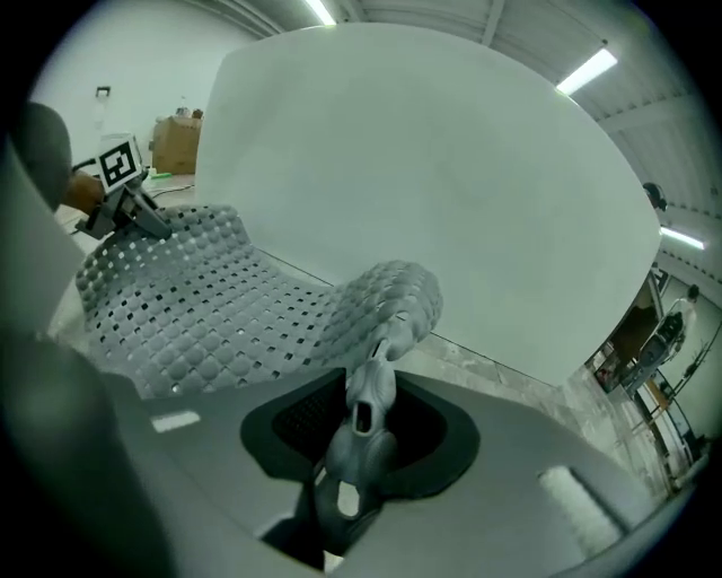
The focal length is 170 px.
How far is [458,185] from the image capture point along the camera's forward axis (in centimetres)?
24.7

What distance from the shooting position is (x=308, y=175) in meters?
0.294

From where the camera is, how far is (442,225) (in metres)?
0.282

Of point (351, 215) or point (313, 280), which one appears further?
point (313, 280)

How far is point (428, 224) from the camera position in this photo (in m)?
0.288

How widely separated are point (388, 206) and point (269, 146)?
29.8cm

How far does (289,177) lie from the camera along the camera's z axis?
0.304 meters

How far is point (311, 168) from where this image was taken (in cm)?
28.7

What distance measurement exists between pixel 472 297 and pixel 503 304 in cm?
7.9

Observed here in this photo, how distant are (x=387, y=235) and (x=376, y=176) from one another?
109mm

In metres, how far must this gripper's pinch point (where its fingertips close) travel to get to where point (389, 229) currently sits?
0.261

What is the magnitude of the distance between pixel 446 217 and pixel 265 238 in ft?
1.328

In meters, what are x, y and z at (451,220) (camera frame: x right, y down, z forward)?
(0.158, -0.117, 0.275)

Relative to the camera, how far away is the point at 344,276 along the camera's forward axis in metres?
0.372

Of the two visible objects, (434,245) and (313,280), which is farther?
(313,280)

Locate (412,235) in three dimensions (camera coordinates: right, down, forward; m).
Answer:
(0.090, -0.093, 0.302)

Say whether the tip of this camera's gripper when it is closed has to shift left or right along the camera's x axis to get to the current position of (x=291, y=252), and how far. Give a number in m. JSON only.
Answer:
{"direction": "left", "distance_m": 0.161}

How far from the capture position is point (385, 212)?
11.66 inches

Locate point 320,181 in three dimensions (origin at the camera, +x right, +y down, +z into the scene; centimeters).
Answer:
(-8.2, -20.2, 29.4)

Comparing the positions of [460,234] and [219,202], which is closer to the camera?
[460,234]

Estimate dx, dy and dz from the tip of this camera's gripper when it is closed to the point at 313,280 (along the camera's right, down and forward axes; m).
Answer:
(-0.108, -0.065, 0.275)

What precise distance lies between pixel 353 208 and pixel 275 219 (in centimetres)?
18.9

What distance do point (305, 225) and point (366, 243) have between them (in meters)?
0.137

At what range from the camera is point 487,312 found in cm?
32.2
